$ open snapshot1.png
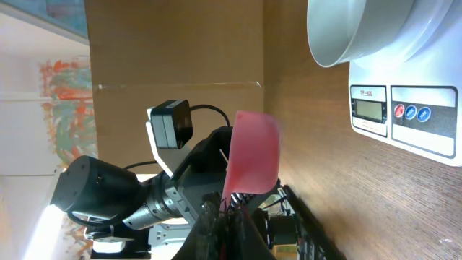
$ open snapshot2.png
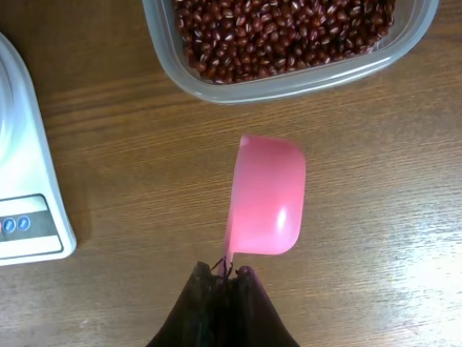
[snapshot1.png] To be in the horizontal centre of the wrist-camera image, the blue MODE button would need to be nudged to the left.
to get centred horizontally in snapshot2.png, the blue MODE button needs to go right.
